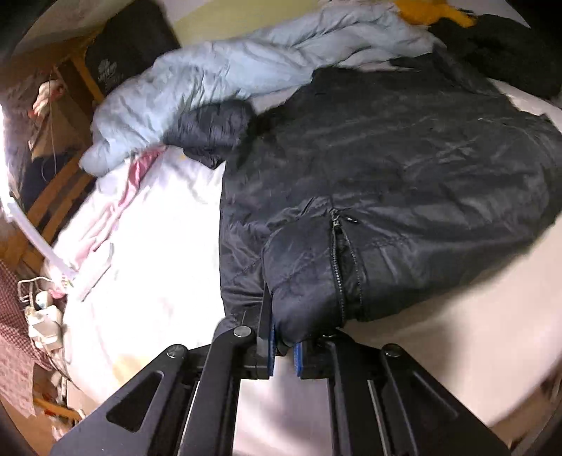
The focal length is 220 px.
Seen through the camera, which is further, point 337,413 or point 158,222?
point 158,222

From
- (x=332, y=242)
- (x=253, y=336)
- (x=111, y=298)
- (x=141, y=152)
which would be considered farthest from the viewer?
(x=141, y=152)

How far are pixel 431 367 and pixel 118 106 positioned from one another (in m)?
0.964

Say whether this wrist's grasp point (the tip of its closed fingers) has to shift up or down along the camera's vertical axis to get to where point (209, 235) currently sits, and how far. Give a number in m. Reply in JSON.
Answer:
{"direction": "up", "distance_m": 0.032}

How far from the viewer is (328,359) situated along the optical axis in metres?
0.068

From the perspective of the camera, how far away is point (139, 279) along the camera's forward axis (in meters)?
0.235

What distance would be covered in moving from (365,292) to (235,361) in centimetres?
6.1

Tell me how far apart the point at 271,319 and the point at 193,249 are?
171 mm

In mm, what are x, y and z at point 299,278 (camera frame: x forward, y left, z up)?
(95, -9, -20)

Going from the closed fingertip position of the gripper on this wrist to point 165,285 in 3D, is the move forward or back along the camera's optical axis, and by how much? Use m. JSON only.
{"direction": "forward", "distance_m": 0.079}

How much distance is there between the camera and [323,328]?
82 mm

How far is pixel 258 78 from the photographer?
0.546 metres

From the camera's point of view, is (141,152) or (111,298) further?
(141,152)

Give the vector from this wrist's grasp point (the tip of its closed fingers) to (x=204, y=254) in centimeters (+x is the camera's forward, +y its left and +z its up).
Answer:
(8.7, 7.9, 1.3)

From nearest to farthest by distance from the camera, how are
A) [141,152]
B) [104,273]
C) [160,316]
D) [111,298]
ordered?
1. [160,316]
2. [111,298]
3. [104,273]
4. [141,152]

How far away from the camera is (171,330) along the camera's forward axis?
0.550 feet

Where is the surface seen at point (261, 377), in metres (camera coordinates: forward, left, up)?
(0.064, 0.006, -0.051)

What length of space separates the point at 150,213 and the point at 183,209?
10.9 centimetres

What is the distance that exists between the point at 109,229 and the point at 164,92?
48.8 centimetres

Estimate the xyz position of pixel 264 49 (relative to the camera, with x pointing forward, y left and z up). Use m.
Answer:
(0.475, 0.046, 0.559)

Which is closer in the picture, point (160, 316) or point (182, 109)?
point (160, 316)

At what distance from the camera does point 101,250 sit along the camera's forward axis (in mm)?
325

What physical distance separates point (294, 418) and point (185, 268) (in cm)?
18.1

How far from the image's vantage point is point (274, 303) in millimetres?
95

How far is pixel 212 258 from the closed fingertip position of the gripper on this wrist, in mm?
103

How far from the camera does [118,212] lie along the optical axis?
443 mm

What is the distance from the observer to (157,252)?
0.256m
